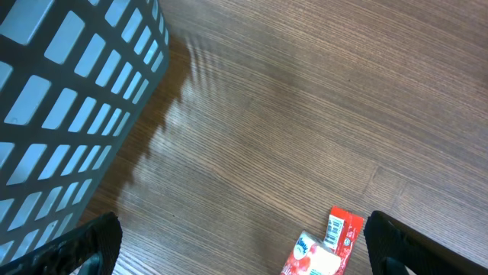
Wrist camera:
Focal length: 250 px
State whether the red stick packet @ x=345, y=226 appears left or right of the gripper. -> Right.
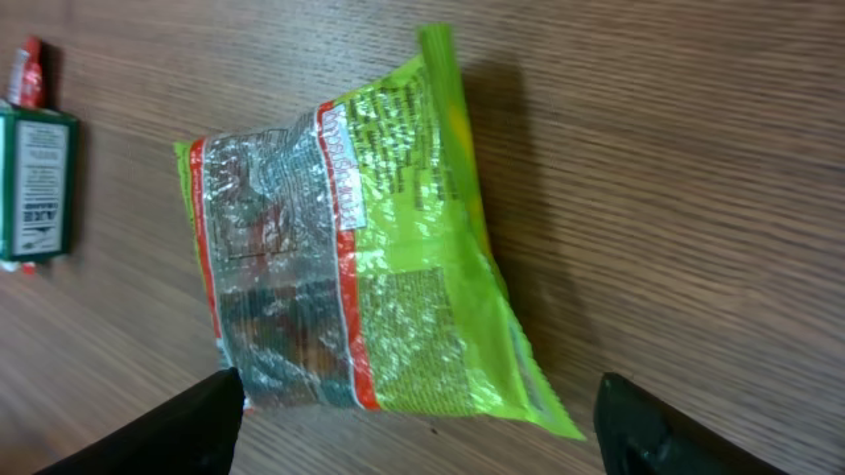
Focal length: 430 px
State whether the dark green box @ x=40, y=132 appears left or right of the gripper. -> Left.
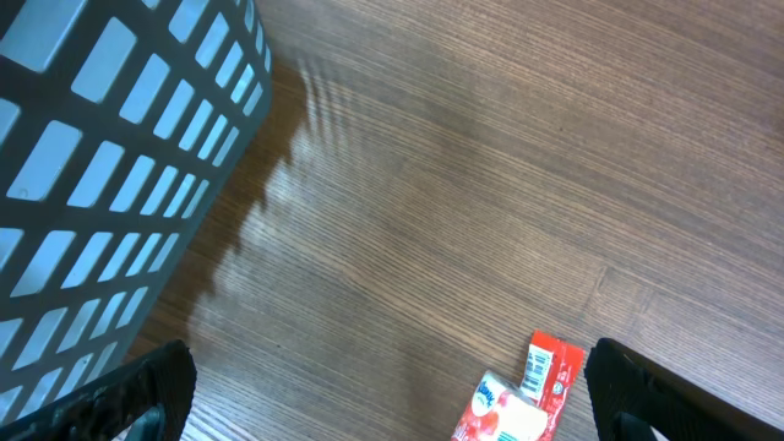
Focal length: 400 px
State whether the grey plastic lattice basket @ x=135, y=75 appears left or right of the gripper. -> Left.
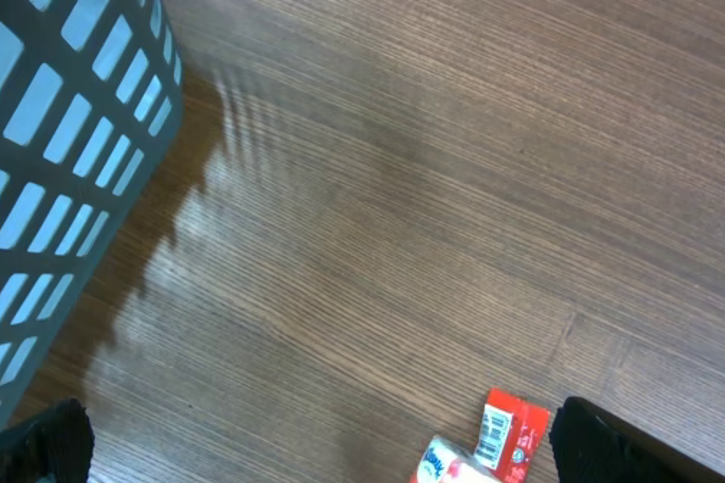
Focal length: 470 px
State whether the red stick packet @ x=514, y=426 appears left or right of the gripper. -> Right.
